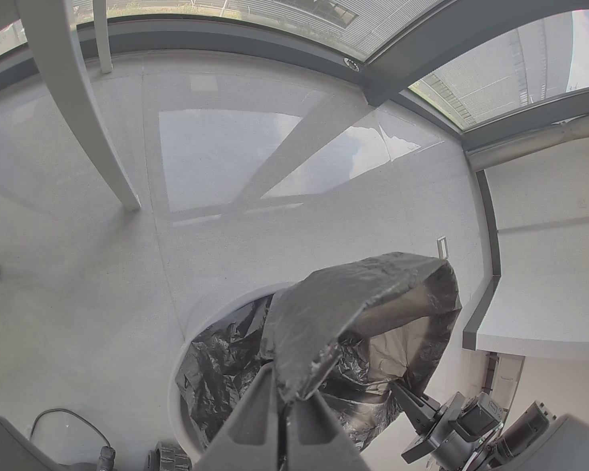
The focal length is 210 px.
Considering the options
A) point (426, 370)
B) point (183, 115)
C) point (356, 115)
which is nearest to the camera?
point (426, 370)

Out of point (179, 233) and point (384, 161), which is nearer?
point (179, 233)

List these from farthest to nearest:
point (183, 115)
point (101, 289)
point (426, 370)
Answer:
point (183, 115), point (101, 289), point (426, 370)

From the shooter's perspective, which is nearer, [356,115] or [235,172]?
[235,172]

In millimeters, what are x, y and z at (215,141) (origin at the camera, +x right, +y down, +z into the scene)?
(-168, -209, 411)

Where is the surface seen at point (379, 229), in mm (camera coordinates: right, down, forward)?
(275, -23, 646)

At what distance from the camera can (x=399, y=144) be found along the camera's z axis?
0.821 m

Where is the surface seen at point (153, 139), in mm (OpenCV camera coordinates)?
(-278, -202, 343)

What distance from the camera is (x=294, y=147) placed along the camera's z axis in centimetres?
51.7

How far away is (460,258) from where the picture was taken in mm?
1070

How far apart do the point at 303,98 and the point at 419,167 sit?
0.659 metres

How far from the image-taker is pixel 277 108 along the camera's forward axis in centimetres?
51.2

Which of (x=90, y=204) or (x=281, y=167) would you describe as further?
(x=281, y=167)

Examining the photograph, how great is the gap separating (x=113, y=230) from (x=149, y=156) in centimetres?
15.8

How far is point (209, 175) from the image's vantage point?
395 mm

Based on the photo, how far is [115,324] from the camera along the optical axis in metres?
0.260

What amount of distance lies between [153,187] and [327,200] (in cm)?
41.0

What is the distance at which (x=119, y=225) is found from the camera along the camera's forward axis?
0.961 feet

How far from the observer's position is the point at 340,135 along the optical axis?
24.42 inches

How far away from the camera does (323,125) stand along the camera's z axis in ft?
1.932

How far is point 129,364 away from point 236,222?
34.8 cm

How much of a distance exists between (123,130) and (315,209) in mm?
470

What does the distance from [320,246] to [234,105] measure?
0.407 metres
